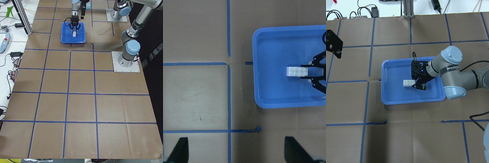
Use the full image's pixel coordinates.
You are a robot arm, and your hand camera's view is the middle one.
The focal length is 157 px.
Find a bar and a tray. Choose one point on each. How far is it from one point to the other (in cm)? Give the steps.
Bar: at (297, 71), depth: about 52.7 cm
Tray: at (256, 68), depth: about 51.8 cm
Difference in the image plane: about 13.8 cm
Depth difference = 52.7 - 51.8 = 0.9 cm
Total distance = sqrt(difference in the image plane^2 + depth difference^2) = sqrt(13.8^2 + 0.9^2) = 13.8 cm
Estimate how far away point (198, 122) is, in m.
0.56
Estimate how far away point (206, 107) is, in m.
0.56
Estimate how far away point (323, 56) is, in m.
0.48
